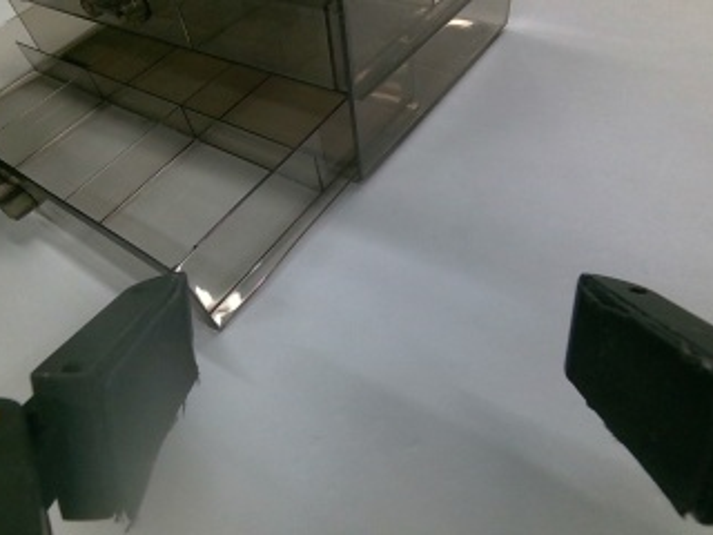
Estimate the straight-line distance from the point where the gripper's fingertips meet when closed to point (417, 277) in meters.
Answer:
0.05

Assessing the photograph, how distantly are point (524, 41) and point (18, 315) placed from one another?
24.7 cm

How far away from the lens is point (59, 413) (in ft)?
0.20

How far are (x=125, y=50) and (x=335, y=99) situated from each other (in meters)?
0.17

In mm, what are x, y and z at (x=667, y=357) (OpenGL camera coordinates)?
(44, -13, -70)

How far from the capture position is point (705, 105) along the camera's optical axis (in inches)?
7.62

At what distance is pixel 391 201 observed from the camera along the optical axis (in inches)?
7.12

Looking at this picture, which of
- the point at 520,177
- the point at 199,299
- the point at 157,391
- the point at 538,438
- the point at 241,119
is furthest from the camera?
the point at 241,119

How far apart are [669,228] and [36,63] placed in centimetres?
32.3

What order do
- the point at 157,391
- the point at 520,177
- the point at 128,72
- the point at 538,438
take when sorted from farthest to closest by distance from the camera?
the point at 128,72
the point at 520,177
the point at 538,438
the point at 157,391

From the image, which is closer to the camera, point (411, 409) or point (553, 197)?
point (411, 409)

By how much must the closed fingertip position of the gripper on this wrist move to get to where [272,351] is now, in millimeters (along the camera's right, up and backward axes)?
(-30, -19, -35)

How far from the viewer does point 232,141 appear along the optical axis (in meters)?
0.21

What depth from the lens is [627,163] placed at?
0.590 feet

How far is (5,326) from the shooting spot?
164 millimetres

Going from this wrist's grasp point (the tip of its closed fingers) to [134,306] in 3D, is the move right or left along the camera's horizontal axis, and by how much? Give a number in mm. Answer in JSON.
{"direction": "left", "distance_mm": 40}

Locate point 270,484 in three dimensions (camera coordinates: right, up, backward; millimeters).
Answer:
(-22, -56, -124)

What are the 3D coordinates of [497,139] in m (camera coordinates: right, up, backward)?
(0.056, 0.051, -0.195)

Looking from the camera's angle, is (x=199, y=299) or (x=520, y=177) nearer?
(x=199, y=299)

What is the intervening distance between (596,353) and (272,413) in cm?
8.7

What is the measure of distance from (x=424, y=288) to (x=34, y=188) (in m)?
0.15

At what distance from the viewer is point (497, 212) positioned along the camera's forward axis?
0.564 ft

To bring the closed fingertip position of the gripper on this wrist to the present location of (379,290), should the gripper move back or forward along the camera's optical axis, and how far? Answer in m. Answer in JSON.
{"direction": "forward", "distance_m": 0.045}

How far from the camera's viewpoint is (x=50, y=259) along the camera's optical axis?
0.18 metres

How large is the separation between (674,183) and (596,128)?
37 mm

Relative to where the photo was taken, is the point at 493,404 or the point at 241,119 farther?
the point at 241,119

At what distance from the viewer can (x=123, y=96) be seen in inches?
9.32
